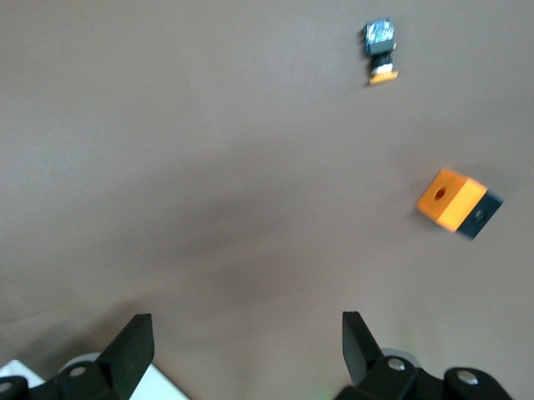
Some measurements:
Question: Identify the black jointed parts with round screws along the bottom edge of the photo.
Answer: The gripper's fingers

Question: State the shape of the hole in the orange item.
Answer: Round

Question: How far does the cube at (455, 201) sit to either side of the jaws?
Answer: right by 27.7 cm

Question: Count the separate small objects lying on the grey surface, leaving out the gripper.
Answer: There are two small objects on the surface.

